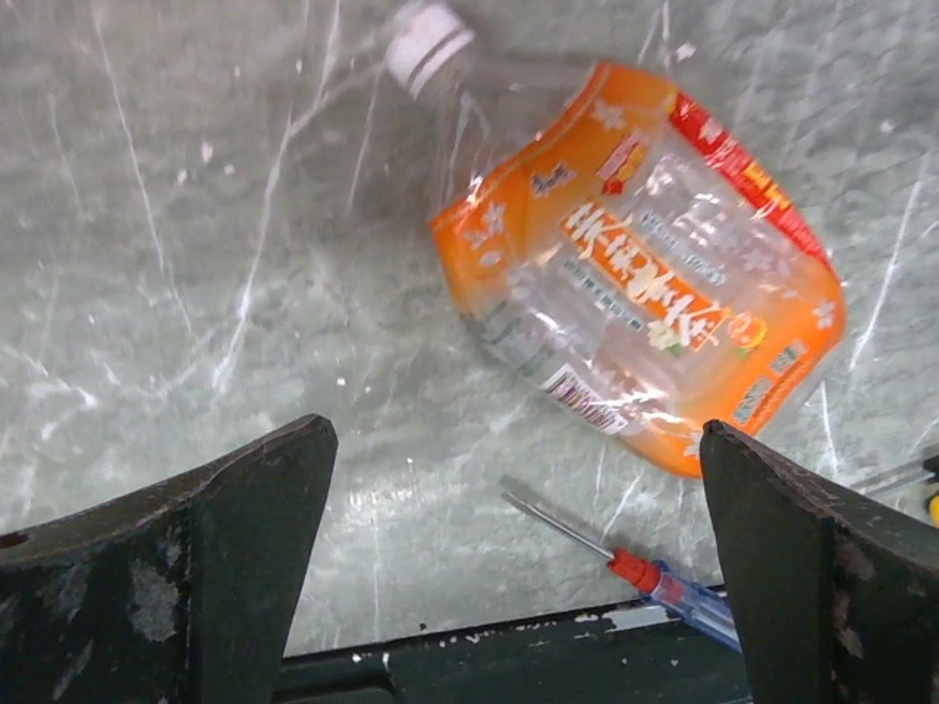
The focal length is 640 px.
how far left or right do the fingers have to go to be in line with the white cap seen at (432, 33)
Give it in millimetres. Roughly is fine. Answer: 33 millimetres to the left.
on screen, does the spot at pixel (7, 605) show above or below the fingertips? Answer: Below.
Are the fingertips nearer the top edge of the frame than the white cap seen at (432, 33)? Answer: No.
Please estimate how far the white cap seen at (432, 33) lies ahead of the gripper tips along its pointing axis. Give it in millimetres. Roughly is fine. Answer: 140 millimetres.
